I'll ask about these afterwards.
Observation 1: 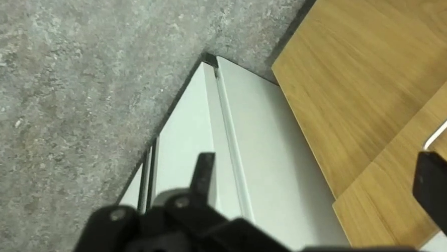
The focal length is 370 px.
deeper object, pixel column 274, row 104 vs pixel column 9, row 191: Pixel column 9, row 191.
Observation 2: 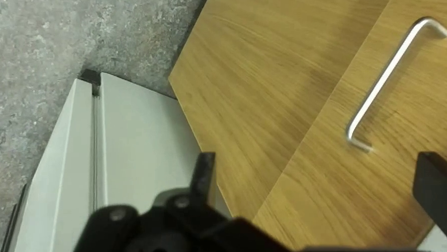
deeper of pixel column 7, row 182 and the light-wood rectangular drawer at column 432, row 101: Pixel column 7, row 182.
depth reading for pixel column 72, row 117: 67cm.
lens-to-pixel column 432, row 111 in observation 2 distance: 26cm.
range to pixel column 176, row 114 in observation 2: 93cm.
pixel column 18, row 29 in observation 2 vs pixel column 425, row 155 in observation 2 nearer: Pixel column 425, row 155 in observation 2.
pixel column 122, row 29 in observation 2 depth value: 95cm.
